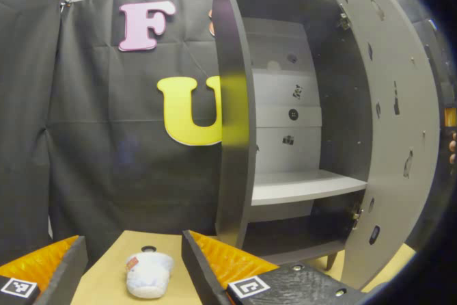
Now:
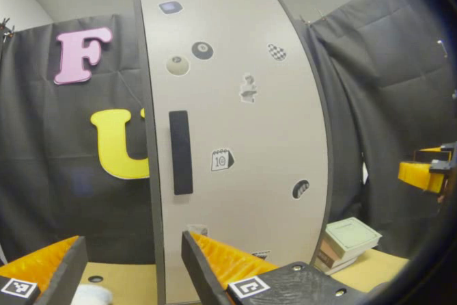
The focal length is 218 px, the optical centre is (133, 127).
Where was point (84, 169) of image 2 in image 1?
[148, 133]
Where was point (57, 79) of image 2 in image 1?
[122, 46]
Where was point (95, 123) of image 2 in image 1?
[162, 89]
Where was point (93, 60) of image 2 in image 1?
[158, 30]
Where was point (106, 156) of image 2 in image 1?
[171, 122]
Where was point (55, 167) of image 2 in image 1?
[119, 131]
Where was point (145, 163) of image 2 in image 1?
[210, 130]
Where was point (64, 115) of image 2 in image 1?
[129, 81]
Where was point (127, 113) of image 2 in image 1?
[193, 82]
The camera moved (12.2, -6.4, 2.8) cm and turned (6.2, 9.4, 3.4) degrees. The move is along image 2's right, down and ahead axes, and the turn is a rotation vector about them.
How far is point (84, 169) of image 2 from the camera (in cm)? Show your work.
Match in image 1: (148, 133)
Lens distortion: too large to triangulate
Depth by eye ≈ 84.3 cm
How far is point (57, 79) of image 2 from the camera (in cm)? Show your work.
Match in image 1: (122, 46)
Lens distortion: too large to triangulate
Depth by eye ≈ 96.5 cm
